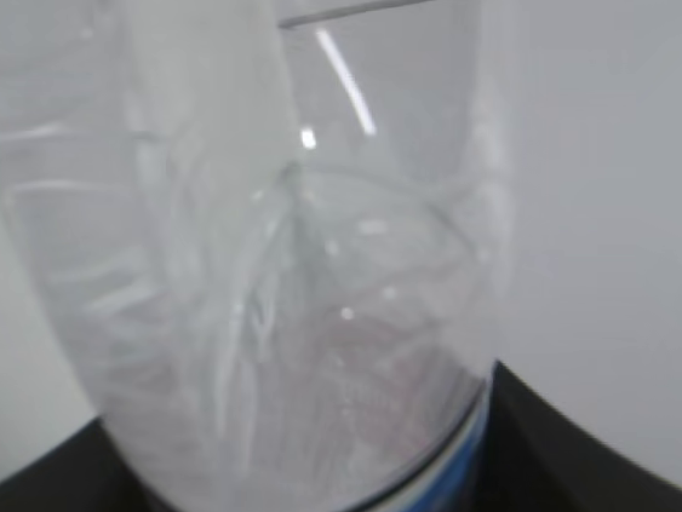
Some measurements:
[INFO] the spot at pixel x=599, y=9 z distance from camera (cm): 27
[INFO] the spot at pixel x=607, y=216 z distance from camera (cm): 27
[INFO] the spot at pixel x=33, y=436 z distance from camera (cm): 26
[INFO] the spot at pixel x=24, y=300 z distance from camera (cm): 27
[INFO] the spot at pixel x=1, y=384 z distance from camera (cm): 25
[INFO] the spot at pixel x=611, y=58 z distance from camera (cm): 27
